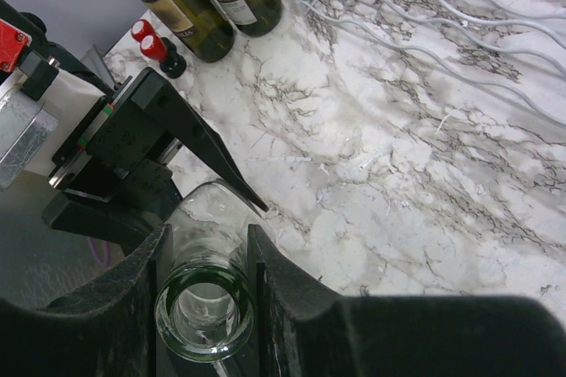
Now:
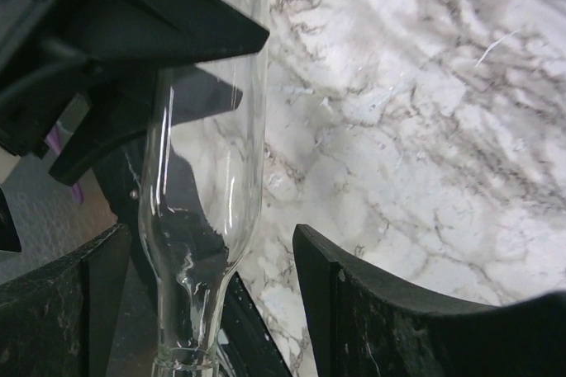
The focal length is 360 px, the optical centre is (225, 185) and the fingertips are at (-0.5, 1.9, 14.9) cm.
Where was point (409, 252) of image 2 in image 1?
[407, 287]
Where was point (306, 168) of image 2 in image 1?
[310, 221]
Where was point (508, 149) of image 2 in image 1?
[473, 193]
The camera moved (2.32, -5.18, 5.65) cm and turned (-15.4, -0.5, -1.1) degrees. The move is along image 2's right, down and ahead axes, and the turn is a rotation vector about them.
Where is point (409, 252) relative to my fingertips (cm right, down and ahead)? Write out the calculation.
Match in image 1: (407, 287)
Lens distortion: small
Corrected for the turn = (407, 287) rotated by (15.4, 0.5, 1.1) degrees = (403, 191)
Parallax in y = 191 - 252 = -61 px
Pixels from centre = 191 - 185 = 6 px
Depth = (focal length * move down - pixels from centre * move ahead) / parallax = (360 * (-5.18) - 6 * 5.65) / (-61) = (-1864.8 - 33.9) / (-61) = -1898.7 / (-61) = 31.1 cm
Right of the camera ~ 16.1 cm
Down from the camera ~ 5.9 cm
From the fingertips = (right, down, depth) - fingertips = (16.1, 5.9, 31.1) - (-0.5, 1.9, 14.9) = (16.6, 4.0, 16.2) cm
Would the fingertips close on that exact spot? no
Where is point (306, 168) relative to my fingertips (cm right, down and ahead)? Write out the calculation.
Match in image 1: (310, 221)
Lens distortion: small
Corrected for the turn = (310, 221) rotated by (15.4, 0.5, 1.1) degrees = (314, 125)
Parallax in y = 125 - 168 = -43 px
Pixels from centre = 125 - 185 = -60 px
Depth = (focal length * move down - pixels from centre * move ahead) / parallax = (360 * (-5.18) - (-60) * 5.65) / (-43) = (-1864.8 - (-339)) / (-43) = -1525.8 / (-43) = 35.5 cm
Right of the camera = (x - centre x) * depth / focal length = (306 - 225) * 35.5 / 360 = 8.0 cm
Down from the camera = (y - centre y) * depth / focal length = (168 - 185) * 35.5 / 360 = -1.7 cm
From the fingertips = (right, down, depth) - fingertips = (8.0, -1.7, 35.5) - (-0.5, 1.9, 14.9) = (8.5, -3.6, 20.6) cm
Would the fingertips close on that exact spot? no
